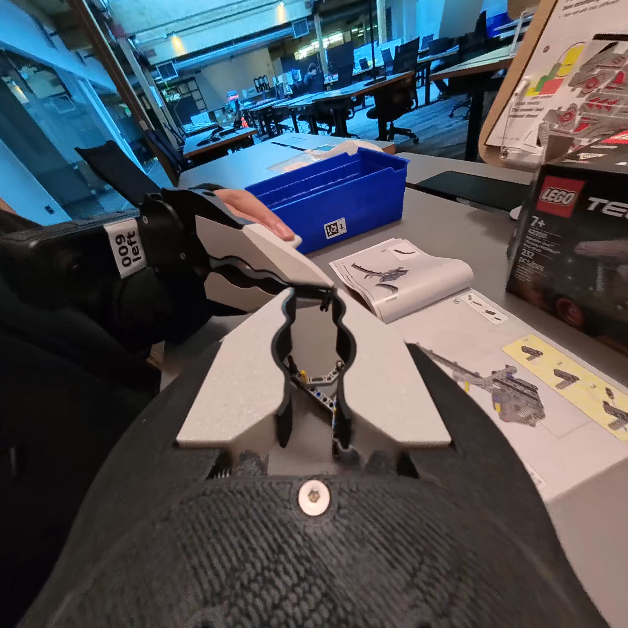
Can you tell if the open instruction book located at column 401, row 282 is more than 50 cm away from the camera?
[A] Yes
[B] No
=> B
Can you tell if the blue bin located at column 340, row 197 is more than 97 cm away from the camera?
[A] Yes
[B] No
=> B
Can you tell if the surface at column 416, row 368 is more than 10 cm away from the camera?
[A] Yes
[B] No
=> B
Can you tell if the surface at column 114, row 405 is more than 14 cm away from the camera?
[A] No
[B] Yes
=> B
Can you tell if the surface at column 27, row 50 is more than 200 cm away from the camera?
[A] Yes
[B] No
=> A
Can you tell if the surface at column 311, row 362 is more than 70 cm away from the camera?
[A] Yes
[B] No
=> B
